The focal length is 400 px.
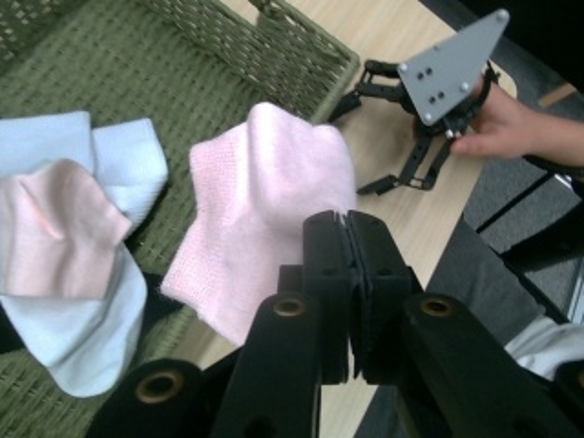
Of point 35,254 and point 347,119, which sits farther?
point 347,119

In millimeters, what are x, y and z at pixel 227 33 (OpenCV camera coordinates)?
(-57, -165, 353)

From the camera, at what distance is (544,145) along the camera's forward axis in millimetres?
380

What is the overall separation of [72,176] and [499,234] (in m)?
1.33

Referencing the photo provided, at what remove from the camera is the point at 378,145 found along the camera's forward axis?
1.393 ft

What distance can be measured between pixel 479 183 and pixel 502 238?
0.657ft

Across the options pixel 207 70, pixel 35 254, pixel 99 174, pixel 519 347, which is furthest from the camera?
pixel 519 347

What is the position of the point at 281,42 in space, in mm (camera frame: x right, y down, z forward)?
(-8, -144, 322)

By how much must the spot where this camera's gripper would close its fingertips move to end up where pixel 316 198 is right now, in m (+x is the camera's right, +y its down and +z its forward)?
(-0.004, -0.015, 0.027)

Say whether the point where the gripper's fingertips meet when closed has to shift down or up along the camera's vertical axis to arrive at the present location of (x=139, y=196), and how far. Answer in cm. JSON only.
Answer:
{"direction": "up", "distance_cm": 2.6}

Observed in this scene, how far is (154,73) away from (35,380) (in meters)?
0.27

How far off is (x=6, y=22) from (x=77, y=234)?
0.628ft

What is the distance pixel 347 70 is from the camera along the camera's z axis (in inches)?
11.47

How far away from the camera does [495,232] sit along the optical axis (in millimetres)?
1294

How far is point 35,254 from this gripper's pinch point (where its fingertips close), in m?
0.22

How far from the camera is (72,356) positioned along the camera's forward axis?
27.3cm

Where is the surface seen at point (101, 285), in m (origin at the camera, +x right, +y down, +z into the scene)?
(-0.132, 0.046, 0.277)

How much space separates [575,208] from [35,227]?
0.62m

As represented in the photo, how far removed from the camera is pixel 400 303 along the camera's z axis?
7.9 centimetres

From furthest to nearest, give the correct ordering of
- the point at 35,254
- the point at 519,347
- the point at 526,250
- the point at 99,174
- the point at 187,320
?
the point at 526,250 > the point at 519,347 > the point at 99,174 > the point at 35,254 > the point at 187,320

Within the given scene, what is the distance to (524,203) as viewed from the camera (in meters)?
1.35

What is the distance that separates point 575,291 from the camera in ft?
4.35

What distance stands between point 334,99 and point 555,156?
0.26 metres

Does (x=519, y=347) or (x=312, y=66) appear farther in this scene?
(x=519, y=347)

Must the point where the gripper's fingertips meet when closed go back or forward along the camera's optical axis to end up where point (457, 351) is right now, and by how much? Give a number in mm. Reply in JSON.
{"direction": "back", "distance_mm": 53}

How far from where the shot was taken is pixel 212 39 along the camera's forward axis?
0.37 meters
